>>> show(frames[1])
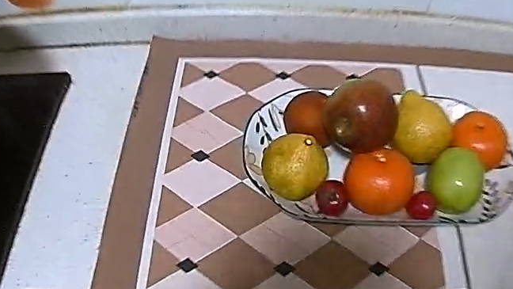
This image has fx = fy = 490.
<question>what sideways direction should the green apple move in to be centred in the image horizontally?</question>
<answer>left</answer>
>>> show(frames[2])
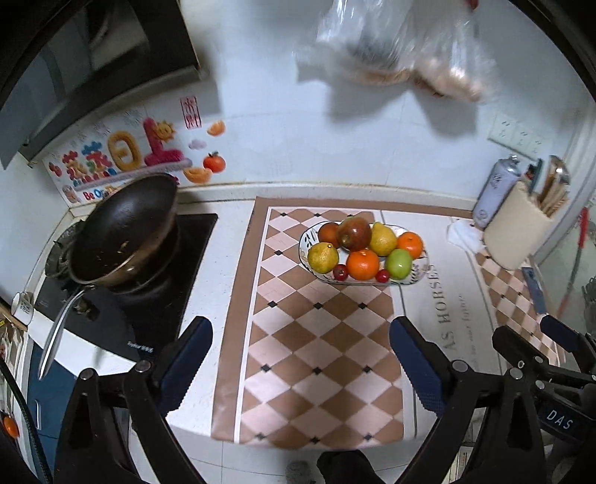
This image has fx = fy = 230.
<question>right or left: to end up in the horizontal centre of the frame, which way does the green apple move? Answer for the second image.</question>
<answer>left</answer>
